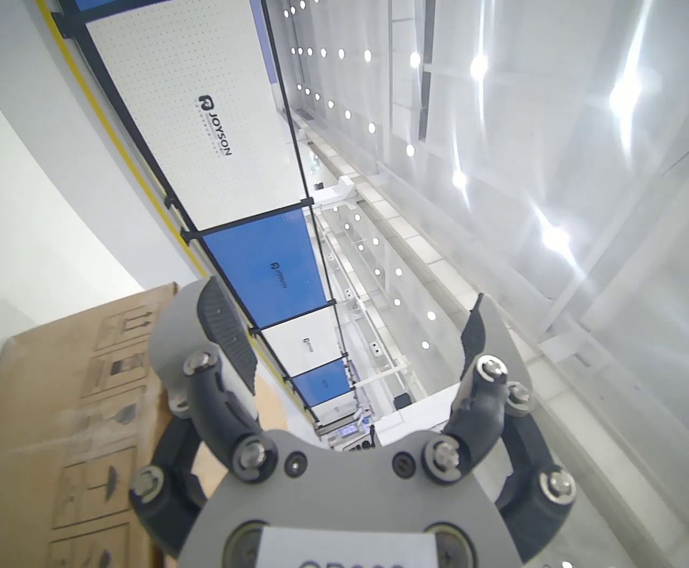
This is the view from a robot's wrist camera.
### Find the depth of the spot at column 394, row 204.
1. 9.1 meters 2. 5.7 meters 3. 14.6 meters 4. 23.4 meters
1

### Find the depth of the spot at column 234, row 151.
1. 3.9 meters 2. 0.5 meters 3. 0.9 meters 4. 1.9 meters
4

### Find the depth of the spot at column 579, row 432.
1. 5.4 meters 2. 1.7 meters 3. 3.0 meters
1

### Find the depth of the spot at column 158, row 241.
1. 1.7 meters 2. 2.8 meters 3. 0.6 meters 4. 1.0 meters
1

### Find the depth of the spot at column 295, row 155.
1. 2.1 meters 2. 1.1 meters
1

